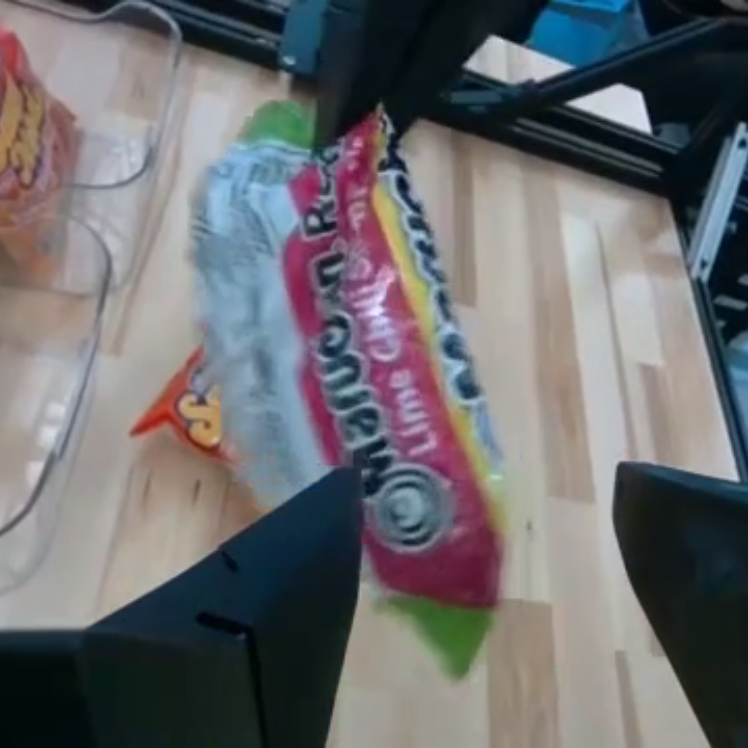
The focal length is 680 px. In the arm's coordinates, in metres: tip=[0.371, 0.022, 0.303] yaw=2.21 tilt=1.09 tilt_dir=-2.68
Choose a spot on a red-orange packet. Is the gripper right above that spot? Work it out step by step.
Red-orange packet: pixel (185, 406)
Going straight down, the gripper lands at: (442, 555)
Error right in the picture: about -0.071 m
Error up in the picture: about 0.174 m
Picture right, in the arm's axes = (cos(yaw), sin(yaw)) = (cos(2.21), sin(2.21)) = (-0.597, 0.803)
Picture up, in the arm's axes = (-sin(yaw), cos(yaw)) = (-0.803, -0.597)
Move = error right * picture right + error up * picture up = -0.071 * (-0.597, 0.803) + 0.174 * (-0.803, -0.597) = (-0.097, -0.161) m
Target = tip + move = (0.371, 0.022) + (-0.097, -0.161) = (0.274, -0.139) m
Length of the move = sqrt((-0.097)^2 + (-0.161)^2) = 0.188 m
Lined up (within 0.02 m)? 0.188 >= 0.02, so no
